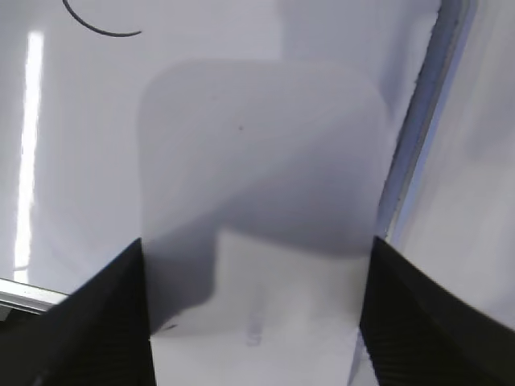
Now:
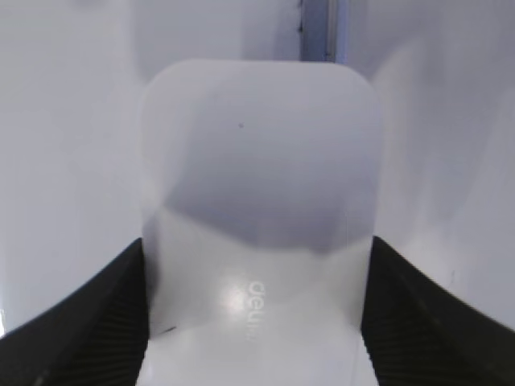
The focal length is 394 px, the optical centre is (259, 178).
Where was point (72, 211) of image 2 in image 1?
out of view
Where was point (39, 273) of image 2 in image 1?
[222, 22]
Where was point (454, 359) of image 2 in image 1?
on the gripper
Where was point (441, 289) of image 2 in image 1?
on the gripper
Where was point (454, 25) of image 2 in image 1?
out of view
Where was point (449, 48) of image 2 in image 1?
out of view
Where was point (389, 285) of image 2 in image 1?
on the gripper
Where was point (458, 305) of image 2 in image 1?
on the gripper
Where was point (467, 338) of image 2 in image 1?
on the gripper
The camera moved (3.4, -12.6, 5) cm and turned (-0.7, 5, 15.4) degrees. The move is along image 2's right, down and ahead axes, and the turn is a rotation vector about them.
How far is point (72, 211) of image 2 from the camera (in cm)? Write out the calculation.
Match in image 1: out of view, so can't triangulate
Depth by eye ~ 17.5 cm
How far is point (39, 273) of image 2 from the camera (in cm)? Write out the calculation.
Match in image 1: (222, 22)
Lens distortion: small
With the camera's turn undone = (222, 22) rotated by (0.7, -5, -15.4) degrees = (145, 34)
Disparity in y = 34 - 273 = -239 px
Pixels from centre = 34 - 178 = -144 px
Depth = (focal length * move down - pixels from centre * move ahead) / disparity = (394 * (-12.6) - (-144) * 5) / (-239) = (-4964.4 - (-720)) / (-239) = -4244.4 / (-239) = 17.8 cm
